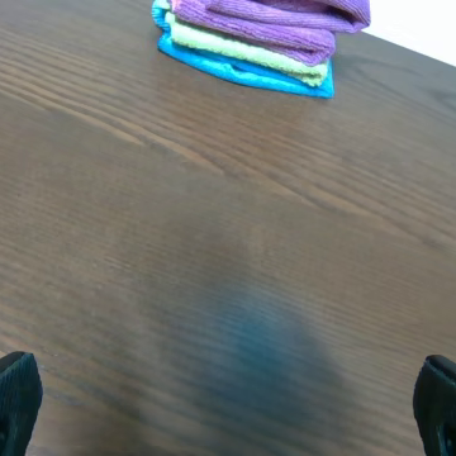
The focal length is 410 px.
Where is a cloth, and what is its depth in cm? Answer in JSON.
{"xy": [199, 38], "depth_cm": 36.0}
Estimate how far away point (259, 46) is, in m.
0.363
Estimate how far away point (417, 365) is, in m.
0.245
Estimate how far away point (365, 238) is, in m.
0.300
